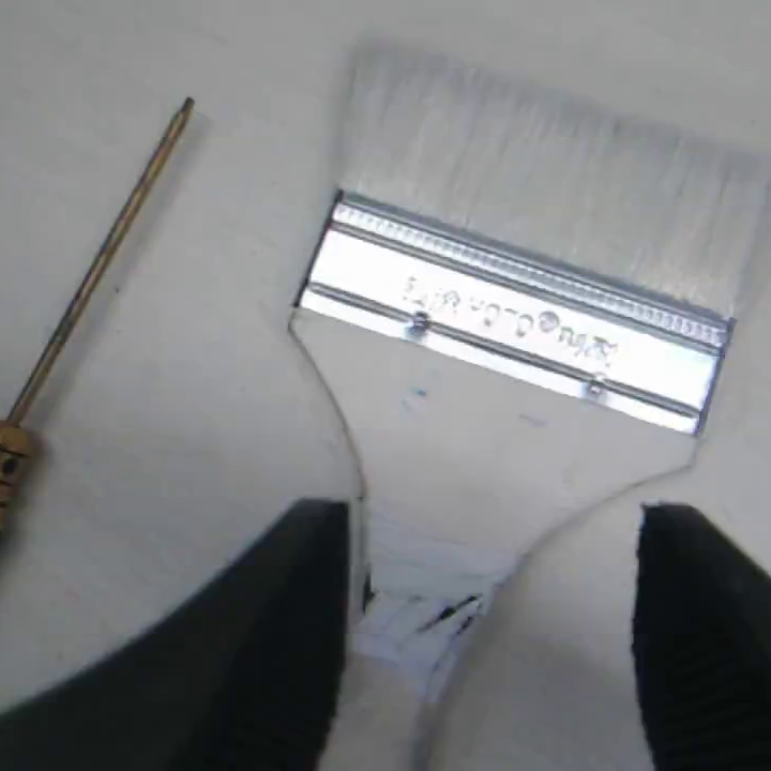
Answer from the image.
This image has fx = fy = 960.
| end effector to the paintbrush @ (512,319) axial | 10.7 centimeters |
| lateral gap to the paintbrush @ (512,319) | 0.5 centimeters to the right |
